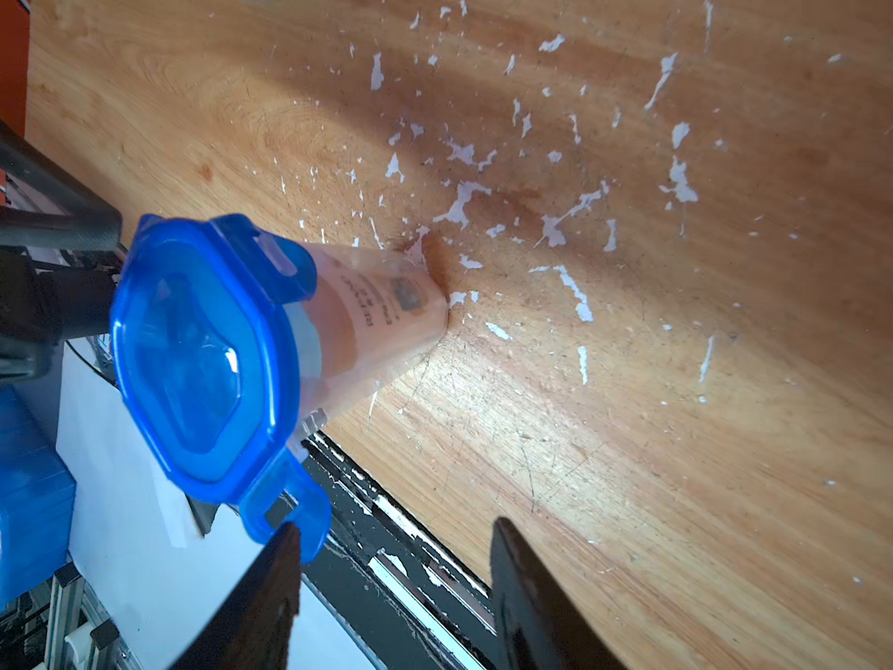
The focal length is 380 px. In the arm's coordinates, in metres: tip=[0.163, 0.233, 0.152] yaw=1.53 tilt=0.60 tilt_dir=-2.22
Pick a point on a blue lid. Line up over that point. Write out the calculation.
Blue lid: at (202, 333)
Where the gripper would land: (518, 391)
Gap right in the image ≈ -0.064 m
Gap up in the image ≈ 0.045 m
Image right, in the arm's axes = (cos(yaw), sin(yaw)) = (cos(1.53), sin(1.53)) = (0.041, 0.999)
Image up, in the arm's axes = (-sin(yaw), cos(yaw)) = (-0.999, 0.041)
Move = gap right × image right + gap up × image up = -0.064 × (0.041, 0.999) + 0.045 × (-0.999, 0.041) = (-0.048, -0.062) m
Goal = tip + move = (0.163, 0.233) + (-0.048, -0.062) = (0.115, 0.171) m
Length of the move = √((-0.048)² + (-0.062)²) = 0.078 m
Already lined up (within 0.02 m)? 0.078 ≥ 0.02, so no
